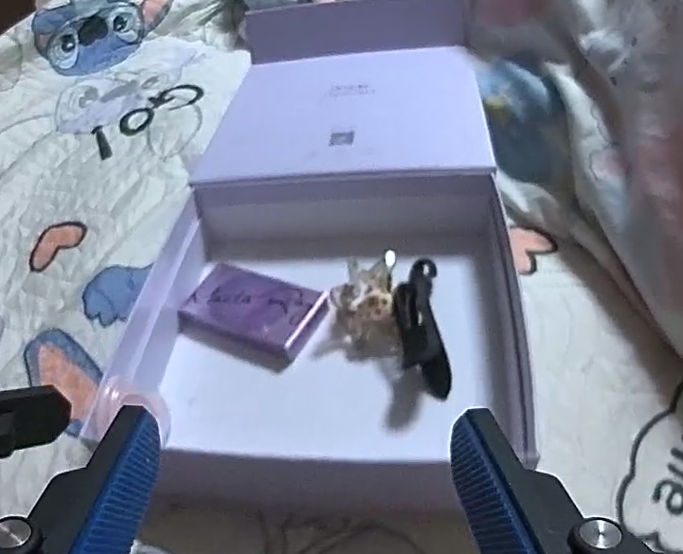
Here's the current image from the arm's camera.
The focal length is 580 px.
Prompt: Estimate the real-world distance between the surface at (56, 125) and the surface at (606, 345).
Response: about 0.644m

Prompt: Could you estimate how far the surface at (606, 345) is from the camera?
Response: about 0.352m

Prompt: What distance is the surface at (503, 166) from the camera at?
Response: about 0.474m

Prompt: Find the depth of the surface at (619, 486).
Response: about 0.281m

Prompt: What's the depth to the surface at (476, 302)?
Response: about 0.377m

Prompt: What is the distance between the surface at (476, 302) and the surface at (247, 17), measured point to point?
Response: about 0.383m

